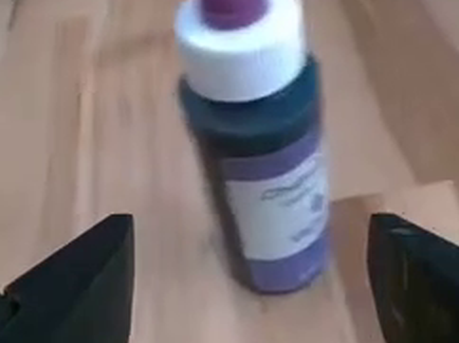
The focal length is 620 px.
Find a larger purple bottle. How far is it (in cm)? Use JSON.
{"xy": [251, 82], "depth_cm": 13.0}
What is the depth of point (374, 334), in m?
0.174
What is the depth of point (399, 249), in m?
0.091
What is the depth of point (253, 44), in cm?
12.7
